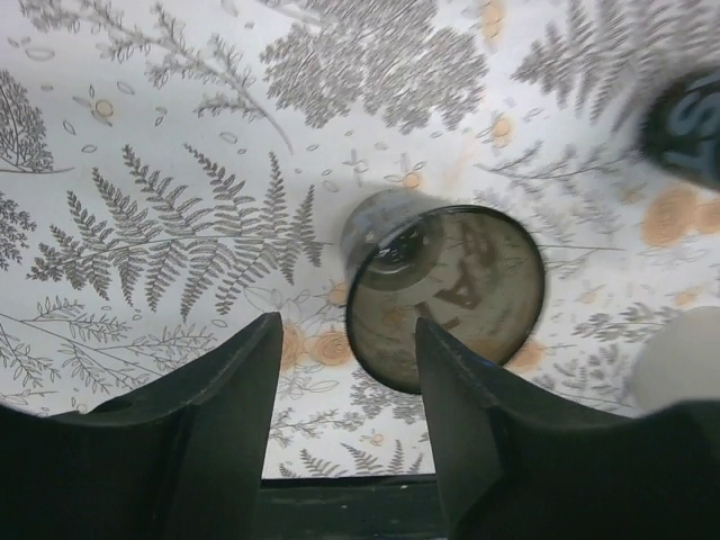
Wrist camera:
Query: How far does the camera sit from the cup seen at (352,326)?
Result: 17.8 centimeters.
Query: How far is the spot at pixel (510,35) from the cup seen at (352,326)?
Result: 18.4 centimeters.
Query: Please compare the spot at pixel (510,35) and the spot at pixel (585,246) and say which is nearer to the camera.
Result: The spot at pixel (510,35).
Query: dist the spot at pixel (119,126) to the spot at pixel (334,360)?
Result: 18.5 centimeters.
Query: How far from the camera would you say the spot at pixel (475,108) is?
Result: 24.9 centimeters.
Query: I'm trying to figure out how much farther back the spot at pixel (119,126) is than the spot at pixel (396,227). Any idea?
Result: 4.6 centimeters.
